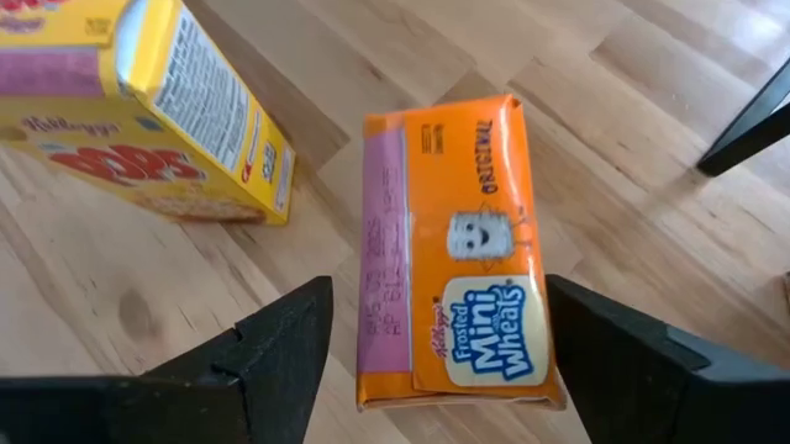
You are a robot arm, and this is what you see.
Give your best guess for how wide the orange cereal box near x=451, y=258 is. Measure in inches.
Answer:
Probably around 1.6 in.
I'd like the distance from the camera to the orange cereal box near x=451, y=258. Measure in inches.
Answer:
That's 3.4 in.
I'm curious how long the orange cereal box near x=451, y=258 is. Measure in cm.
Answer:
That's around 6.6 cm.
